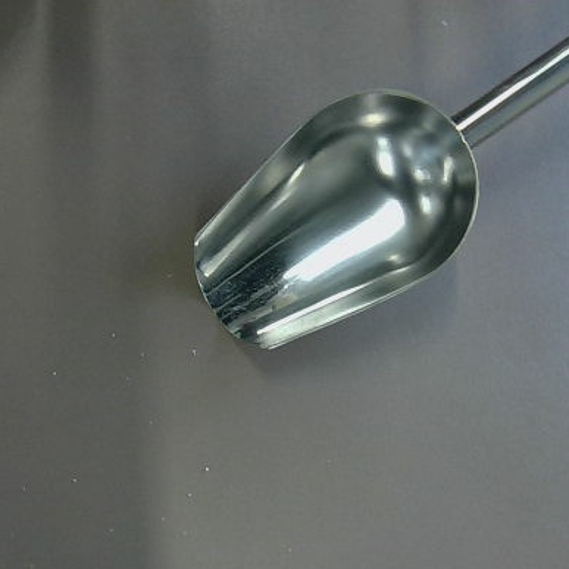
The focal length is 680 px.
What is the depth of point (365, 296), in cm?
34.5
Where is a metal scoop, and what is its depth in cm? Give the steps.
Pixel: (362, 205)
Edges: (356, 95), (473, 218)
Size in pixels = √((473 - 356)² + (218 - 95)²) = 170 px
Real size ≈ 8.3 cm
Distance from the camera = focal length · real size / size in pixels = 680 · 8.3 / 170 = 33.2 cm
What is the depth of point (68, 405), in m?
0.364
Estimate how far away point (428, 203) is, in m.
0.341
